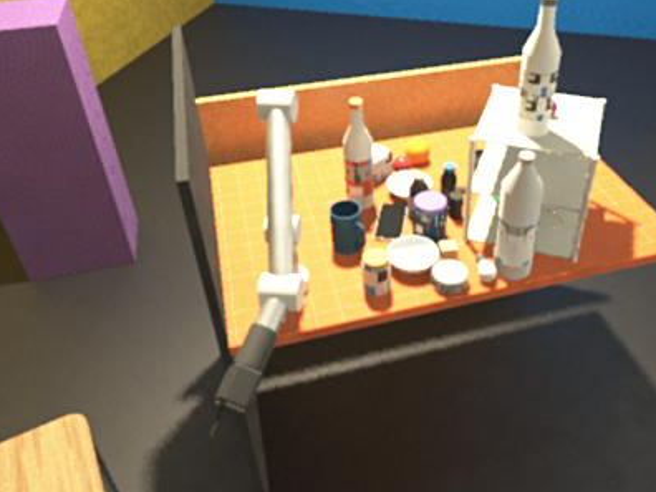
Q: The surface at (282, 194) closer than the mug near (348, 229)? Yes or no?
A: Yes
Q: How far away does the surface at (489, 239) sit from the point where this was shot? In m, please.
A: 1.53
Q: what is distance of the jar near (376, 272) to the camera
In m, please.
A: 1.36
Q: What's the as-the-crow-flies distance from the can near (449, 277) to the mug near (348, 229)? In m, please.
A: 0.26
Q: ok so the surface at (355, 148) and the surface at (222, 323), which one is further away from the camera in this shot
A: surface at (355, 148)
